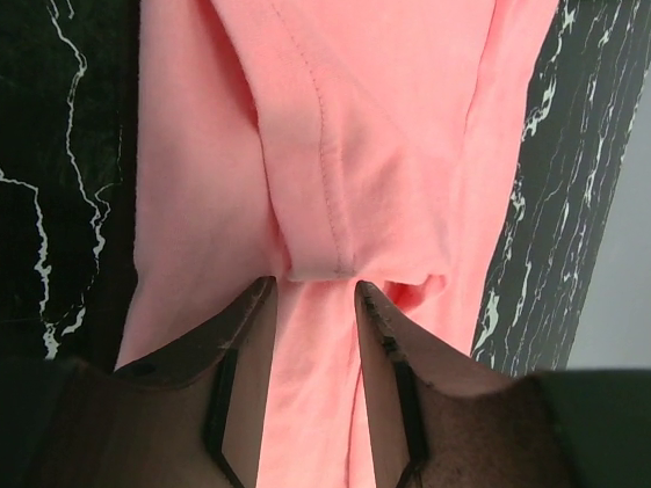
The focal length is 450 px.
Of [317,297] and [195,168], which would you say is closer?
[195,168]

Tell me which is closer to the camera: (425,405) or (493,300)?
(425,405)

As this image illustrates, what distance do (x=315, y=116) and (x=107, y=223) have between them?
2.52 inches

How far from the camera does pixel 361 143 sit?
14.7 centimetres

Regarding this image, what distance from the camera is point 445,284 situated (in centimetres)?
21.7

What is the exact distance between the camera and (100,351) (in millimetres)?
119

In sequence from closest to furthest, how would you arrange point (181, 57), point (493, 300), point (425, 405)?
1. point (425, 405)
2. point (181, 57)
3. point (493, 300)

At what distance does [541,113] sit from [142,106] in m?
0.261

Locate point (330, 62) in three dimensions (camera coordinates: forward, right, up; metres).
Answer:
(0.134, 0.001, 0.055)

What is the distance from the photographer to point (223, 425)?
7.8cm

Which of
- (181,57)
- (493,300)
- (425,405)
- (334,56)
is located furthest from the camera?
(493,300)

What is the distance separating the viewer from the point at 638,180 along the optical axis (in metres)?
0.507

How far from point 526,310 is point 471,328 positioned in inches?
4.87

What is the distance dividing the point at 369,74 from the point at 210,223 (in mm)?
74

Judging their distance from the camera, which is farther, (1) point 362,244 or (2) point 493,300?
(2) point 493,300

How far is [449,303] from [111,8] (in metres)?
0.193

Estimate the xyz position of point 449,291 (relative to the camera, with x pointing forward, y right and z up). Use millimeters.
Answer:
(228, 62, -24)

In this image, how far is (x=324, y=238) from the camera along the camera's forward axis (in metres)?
0.149

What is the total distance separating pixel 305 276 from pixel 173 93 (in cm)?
7.1

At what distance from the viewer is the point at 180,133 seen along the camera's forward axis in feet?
0.364

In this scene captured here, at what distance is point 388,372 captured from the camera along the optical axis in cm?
9.1

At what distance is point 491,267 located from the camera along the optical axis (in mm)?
292

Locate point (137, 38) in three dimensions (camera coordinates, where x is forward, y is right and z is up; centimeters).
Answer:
(10.6, -4.5, 4.9)
